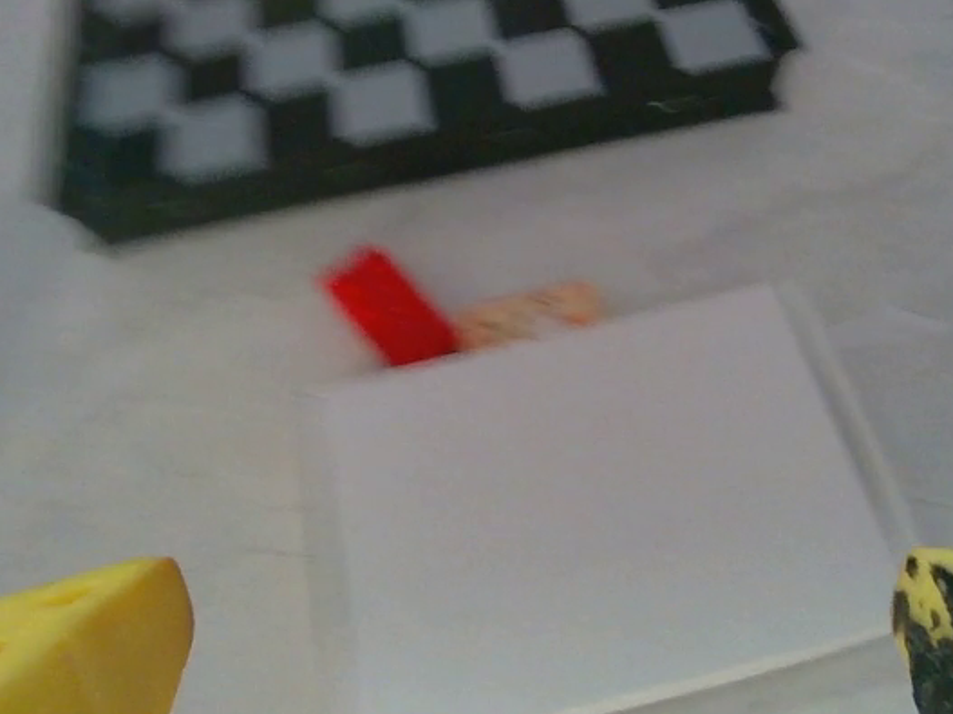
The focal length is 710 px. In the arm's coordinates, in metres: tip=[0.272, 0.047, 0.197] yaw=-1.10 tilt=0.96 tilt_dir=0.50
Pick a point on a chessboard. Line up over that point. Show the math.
Chessboard: at (328, 51)
Spot straight below the gripper: (561, 665)
Offset right in the image ≈ -0.109 m
Offset up in the image ≈ 0.275 m
Image right, in the arm's axes = (cos(yaw), sin(yaw)) = (cos(-1.10), sin(-1.10)) = (0.454, -0.891)
Image up, in the arm's axes = (-sin(yaw), cos(yaw)) = (0.891, 0.454)
Move = offset right × image right + offset up × image up = -0.109 × (0.454, -0.891) + 0.275 × (0.891, 0.454) = (0.196, 0.222) m
Goal = tip + move = (0.272, 0.047) + (0.196, 0.222) = (0.468, 0.269) m
Length of the move = √(0.196² + 0.222²) = 0.296 m
Lined up already (within 0.02 m)? 0.296 ≥ 0.02, so no
